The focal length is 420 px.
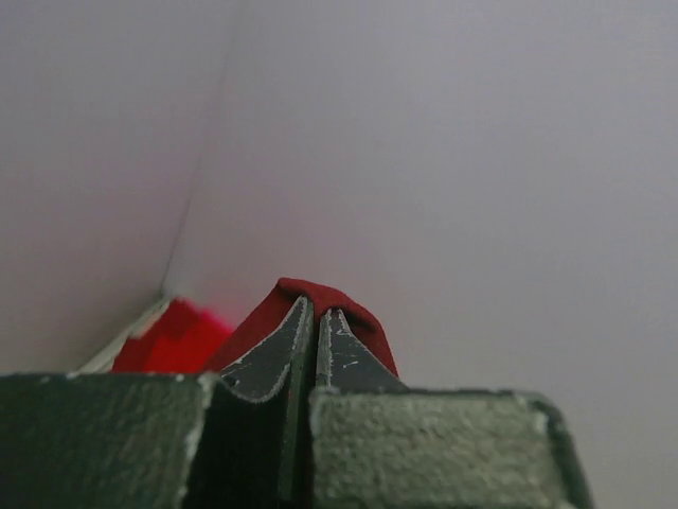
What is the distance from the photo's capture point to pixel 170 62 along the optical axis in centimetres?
37.9

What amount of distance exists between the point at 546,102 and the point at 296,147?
10.80 inches

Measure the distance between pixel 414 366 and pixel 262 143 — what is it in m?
0.37

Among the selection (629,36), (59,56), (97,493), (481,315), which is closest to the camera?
(97,493)

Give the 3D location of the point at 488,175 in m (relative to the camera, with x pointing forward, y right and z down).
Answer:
(0.441, 0.162, -0.087)

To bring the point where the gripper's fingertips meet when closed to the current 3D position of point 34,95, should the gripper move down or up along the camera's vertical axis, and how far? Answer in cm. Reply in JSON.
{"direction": "up", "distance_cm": 12.7}

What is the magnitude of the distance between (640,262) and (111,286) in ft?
2.06

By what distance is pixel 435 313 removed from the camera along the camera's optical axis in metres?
0.54

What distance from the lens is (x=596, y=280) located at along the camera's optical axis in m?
0.45

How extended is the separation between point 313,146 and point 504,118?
0.21 meters

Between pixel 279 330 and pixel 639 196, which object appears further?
pixel 639 196

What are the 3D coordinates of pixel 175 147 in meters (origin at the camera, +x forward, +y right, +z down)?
(0.478, -0.188, -0.126)

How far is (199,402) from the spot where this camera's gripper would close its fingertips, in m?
0.12

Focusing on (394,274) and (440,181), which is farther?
(394,274)

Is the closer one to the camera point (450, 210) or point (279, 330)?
point (279, 330)

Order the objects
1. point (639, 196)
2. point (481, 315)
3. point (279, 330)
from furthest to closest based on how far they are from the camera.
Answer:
point (481, 315), point (639, 196), point (279, 330)

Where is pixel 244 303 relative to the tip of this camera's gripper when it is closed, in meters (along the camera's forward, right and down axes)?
(0.519, -0.144, 0.057)

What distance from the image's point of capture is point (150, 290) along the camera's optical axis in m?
0.67

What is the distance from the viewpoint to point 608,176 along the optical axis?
0.40 m

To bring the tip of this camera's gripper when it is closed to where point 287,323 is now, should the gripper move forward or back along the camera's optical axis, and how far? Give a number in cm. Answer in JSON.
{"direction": "back", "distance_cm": 3.6}

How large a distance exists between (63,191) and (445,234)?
0.39 meters

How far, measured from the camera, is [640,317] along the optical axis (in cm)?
45.2

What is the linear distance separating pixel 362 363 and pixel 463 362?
20.55 inches

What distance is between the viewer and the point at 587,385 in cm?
51.4

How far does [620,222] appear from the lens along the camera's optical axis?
1.369ft

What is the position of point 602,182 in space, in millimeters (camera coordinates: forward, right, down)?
(407, 263, -74)

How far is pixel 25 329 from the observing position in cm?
42.9
